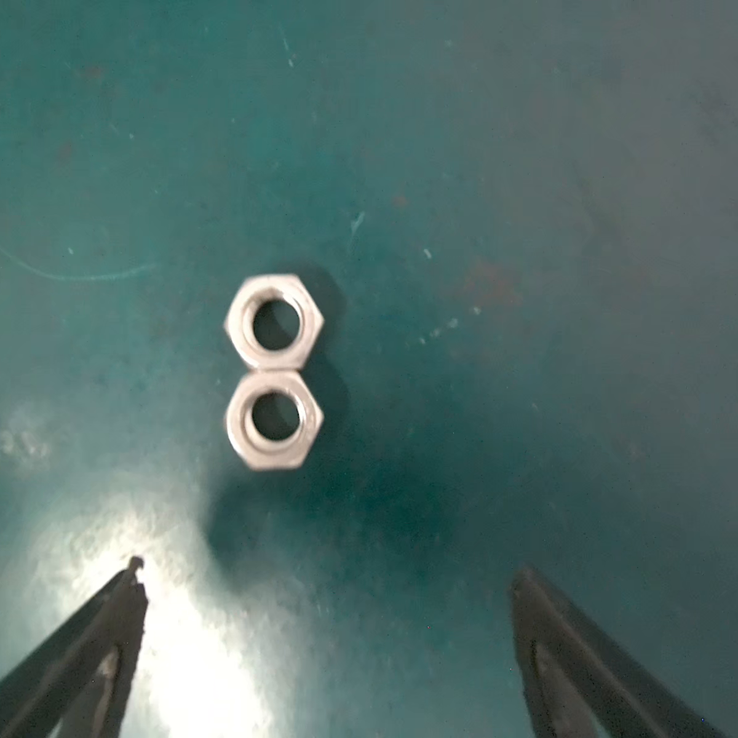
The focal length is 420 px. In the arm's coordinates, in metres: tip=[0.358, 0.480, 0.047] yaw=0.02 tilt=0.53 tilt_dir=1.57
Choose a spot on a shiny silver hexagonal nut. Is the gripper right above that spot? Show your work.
Shiny silver hexagonal nut: at (267, 454)
Where the gripper would land: (314, 548)
Error right in the image: about -0.012 m
Error up in the image: about 0.027 m
Image right, in the arm's axes = (cos(yaw), sin(yaw)) = (cos(0.02), sin(0.02)) = (1.000, 0.020)
Image up, in the arm's axes = (-sin(yaw), cos(yaw)) = (-0.020, 1.000)
Move = error right * image right + error up * image up = -0.012 * (1.000, 0.020) + 0.027 * (-0.020, 1.000) = (-0.013, 0.027) m
Goal = tip + move = (0.358, 0.480) + (-0.013, 0.027) = (0.345, 0.507) m
Length of the move = sqrt((-0.013)^2 + 0.027^2) = 0.030 m
Lined up (within 0.02 m)? 0.030 >= 0.02, so no
